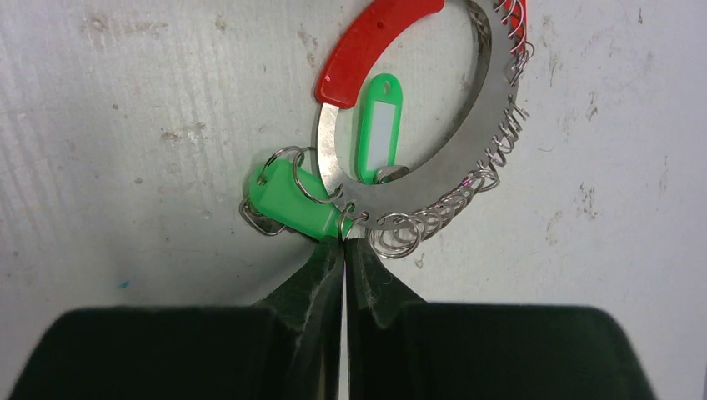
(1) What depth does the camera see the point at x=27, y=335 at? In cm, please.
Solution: ~10.5 cm
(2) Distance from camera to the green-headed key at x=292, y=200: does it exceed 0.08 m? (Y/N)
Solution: Y
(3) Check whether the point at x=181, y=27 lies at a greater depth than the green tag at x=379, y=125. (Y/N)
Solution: N
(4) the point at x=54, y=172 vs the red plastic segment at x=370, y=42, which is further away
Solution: the red plastic segment at x=370, y=42
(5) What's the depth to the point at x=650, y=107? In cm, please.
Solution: ~31.0 cm
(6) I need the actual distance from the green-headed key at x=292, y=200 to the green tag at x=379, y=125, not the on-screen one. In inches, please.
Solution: ~2.0 in
